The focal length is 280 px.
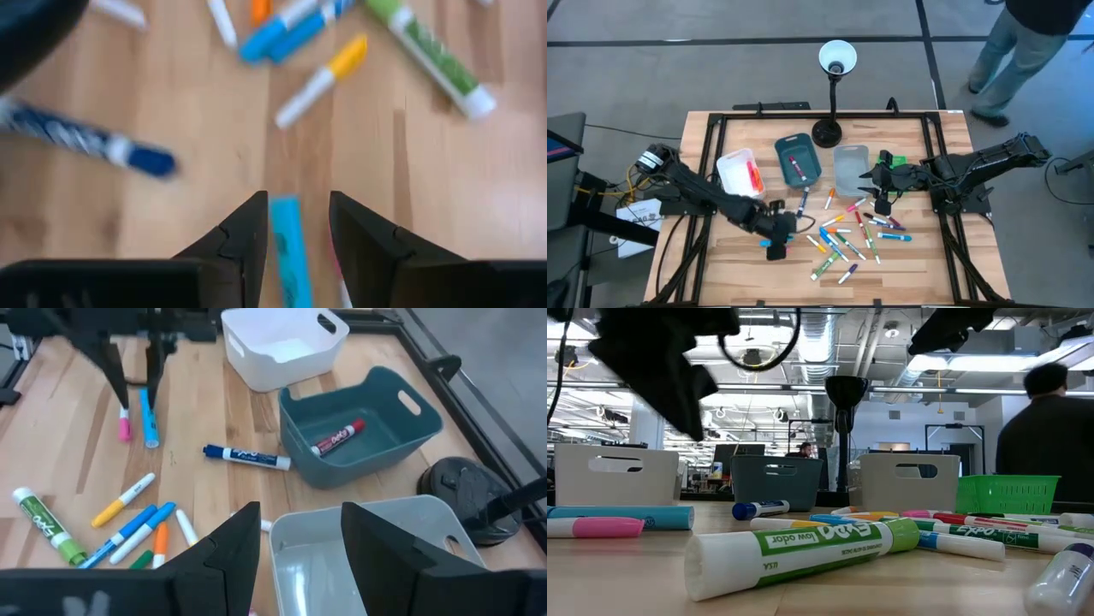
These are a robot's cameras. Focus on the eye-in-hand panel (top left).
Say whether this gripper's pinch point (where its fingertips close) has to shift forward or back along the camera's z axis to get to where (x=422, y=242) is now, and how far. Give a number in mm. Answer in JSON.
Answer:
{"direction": "back", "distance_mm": 43}

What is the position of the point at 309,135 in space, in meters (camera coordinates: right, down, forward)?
(0.023, -0.015, 0.191)

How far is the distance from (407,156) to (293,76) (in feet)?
0.320

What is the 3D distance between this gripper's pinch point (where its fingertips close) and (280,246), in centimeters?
6.3

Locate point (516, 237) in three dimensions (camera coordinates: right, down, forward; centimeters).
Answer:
(16.7, 5.6, 19.0)

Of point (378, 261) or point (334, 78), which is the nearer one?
point (378, 261)

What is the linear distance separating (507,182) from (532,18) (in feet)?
0.435

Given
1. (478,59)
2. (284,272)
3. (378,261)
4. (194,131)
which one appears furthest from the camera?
(478,59)

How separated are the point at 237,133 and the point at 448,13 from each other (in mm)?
187

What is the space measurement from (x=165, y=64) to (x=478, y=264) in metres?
0.202

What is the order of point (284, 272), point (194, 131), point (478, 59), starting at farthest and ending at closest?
point (478, 59) → point (194, 131) → point (284, 272)

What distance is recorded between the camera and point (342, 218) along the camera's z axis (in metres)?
0.090

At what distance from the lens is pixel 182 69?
19.2 centimetres

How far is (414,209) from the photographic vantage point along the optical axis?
0.618 feet

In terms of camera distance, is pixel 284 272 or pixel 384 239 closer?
pixel 384 239

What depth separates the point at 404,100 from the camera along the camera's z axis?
0.653 feet

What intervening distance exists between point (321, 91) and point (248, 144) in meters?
0.061

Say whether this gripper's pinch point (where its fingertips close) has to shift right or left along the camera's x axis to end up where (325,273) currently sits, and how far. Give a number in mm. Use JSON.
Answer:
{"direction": "right", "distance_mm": 22}

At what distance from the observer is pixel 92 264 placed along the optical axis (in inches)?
1.40

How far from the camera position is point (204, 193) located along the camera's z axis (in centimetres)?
18.1

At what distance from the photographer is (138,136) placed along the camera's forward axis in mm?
183

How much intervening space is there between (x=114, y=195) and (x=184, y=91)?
82 mm

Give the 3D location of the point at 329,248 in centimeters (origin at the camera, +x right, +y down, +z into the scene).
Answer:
(3.5, 6.0, 18.1)

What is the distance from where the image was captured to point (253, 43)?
18.9 cm

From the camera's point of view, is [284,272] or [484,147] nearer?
[284,272]

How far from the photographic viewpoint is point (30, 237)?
17.0 centimetres

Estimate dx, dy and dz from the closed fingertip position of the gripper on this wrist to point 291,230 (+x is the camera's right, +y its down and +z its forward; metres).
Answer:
(-0.001, 0.024, 0.051)
